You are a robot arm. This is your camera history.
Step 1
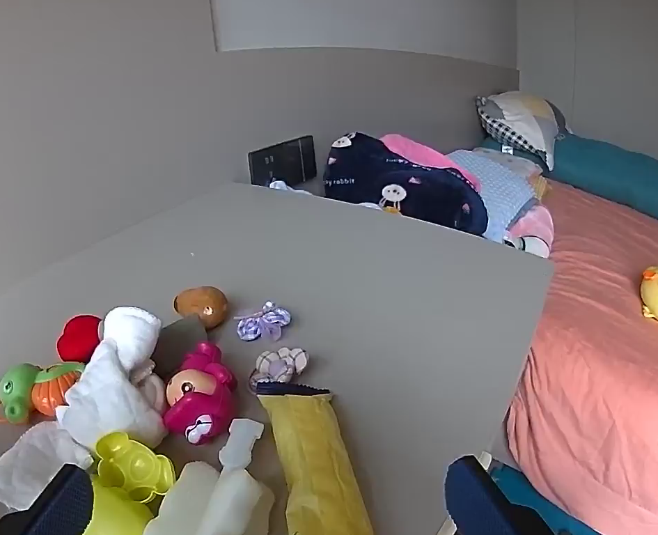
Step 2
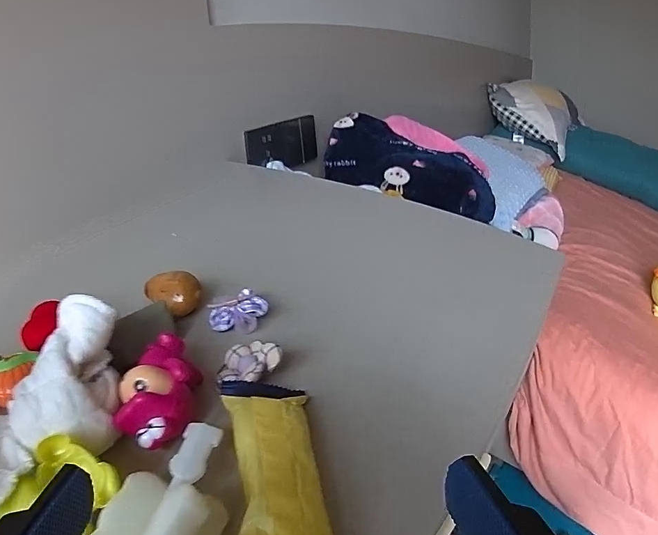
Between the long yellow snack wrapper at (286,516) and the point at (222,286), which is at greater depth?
The point at (222,286).
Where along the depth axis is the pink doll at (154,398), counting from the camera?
Around 7.3 in.
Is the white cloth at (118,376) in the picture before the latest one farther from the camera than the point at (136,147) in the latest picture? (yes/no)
No.
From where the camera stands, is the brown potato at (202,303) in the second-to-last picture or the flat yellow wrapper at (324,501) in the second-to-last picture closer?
The flat yellow wrapper.
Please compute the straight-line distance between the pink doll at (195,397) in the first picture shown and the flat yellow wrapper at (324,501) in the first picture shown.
Around 3.5 in.
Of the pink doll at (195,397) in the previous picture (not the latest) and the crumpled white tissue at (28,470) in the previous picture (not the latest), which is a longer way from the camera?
The pink doll.
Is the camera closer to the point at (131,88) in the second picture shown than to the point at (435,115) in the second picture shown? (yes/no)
Yes.
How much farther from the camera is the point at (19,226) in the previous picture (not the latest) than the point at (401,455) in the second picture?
8.0 in.
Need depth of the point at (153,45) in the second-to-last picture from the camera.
Around 19.4 in.
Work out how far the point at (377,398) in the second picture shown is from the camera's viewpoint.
Around 9.2 in.
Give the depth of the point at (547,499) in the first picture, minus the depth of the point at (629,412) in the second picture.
7.1 in.
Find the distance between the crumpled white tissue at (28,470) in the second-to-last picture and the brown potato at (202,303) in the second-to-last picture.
Around 7.1 in.
